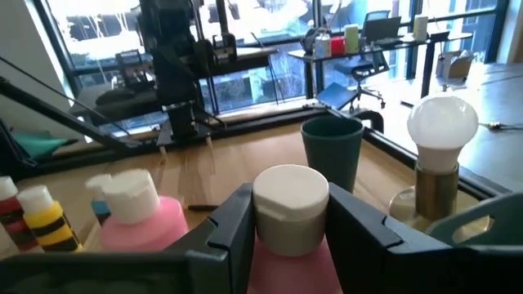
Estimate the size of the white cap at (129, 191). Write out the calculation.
True span ~ 3.3 cm
Endpoints: (121, 172), (141, 221)
Apparent span = sqrt((141 - 121)**2 + (221 - 172)**2) = 53 px
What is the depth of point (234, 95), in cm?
367.5
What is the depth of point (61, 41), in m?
2.96
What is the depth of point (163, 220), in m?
0.16
